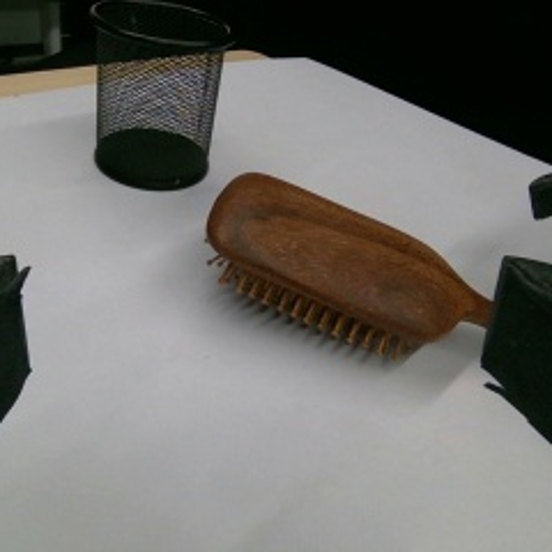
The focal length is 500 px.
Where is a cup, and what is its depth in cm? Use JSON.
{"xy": [159, 97], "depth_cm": 30.3}
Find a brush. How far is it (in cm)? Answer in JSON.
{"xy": [323, 261], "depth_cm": 23.7}
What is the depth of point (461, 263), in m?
0.34
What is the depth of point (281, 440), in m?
0.21
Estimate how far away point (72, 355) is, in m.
0.23
